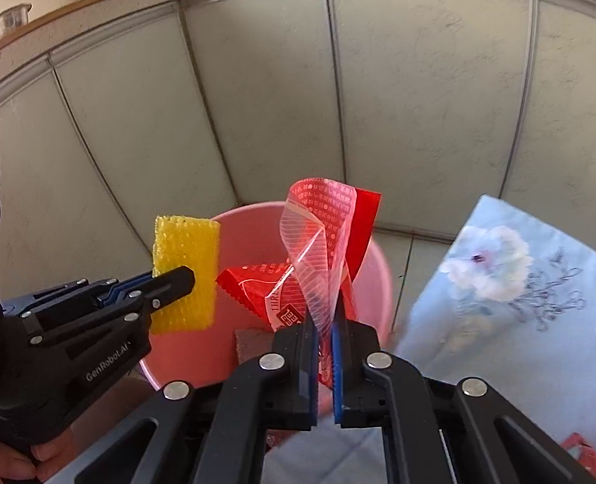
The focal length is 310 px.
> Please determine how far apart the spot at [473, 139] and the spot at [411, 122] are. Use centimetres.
14.3 cm
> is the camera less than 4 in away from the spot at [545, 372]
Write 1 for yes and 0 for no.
0
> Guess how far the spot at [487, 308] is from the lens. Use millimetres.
199 mm
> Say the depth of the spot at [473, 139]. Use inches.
21.9 in
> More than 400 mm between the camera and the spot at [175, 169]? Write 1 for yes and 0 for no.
1
